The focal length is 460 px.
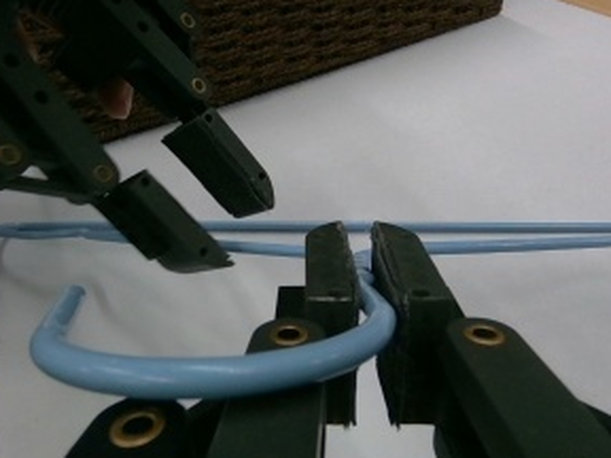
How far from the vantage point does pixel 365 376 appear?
0.179m

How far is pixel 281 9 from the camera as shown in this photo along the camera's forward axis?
12.27 inches

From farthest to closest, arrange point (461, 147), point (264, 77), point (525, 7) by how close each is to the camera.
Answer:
point (525, 7)
point (264, 77)
point (461, 147)

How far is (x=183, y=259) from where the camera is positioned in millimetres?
147

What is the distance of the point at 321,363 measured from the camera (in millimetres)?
61

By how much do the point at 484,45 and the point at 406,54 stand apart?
0.210 feet

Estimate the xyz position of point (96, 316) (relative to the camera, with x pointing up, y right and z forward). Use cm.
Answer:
(-4.0, -9.5, 21.2)

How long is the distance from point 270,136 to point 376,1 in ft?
0.445

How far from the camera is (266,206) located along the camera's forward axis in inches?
6.84

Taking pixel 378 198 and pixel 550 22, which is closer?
pixel 378 198

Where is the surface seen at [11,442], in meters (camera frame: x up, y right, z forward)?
(-0.080, -0.110, 0.174)

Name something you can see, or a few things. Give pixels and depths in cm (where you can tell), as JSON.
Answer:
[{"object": "hanger", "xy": [211, 370]}, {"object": "basket", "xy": [346, 22], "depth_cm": 33.7}]

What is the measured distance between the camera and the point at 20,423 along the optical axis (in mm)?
179

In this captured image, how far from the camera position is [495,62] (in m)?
0.349

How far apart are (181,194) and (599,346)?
220 mm

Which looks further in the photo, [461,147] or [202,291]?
[461,147]

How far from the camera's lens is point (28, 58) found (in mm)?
120

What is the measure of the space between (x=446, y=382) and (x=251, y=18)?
0.288m
